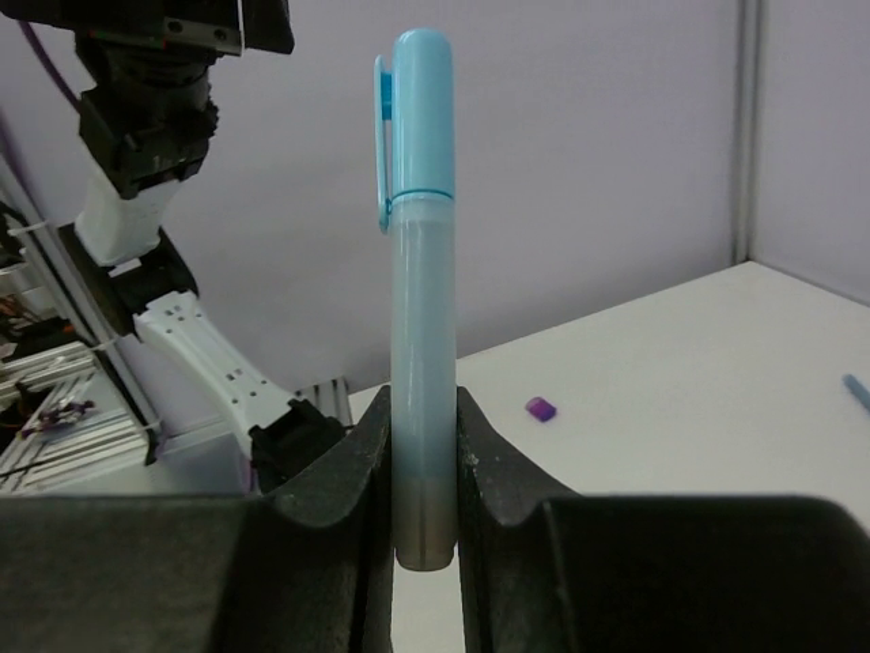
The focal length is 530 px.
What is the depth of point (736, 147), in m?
0.85
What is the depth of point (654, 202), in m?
0.86
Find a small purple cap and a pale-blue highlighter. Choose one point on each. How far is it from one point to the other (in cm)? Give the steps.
Small purple cap: pixel (541, 408), depth ≈ 65.5 cm
Pale-blue highlighter: pixel (423, 340), depth ≈ 10.7 cm
Difference in the image plane ≈ 16.7 cm
Depth difference = 65.5 - 10.7 = 54.8 cm
Distance = √(difference in the image plane² + depth difference²) = √(16.7² + 54.8²) = 57.3 cm
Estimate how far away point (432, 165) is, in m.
0.11
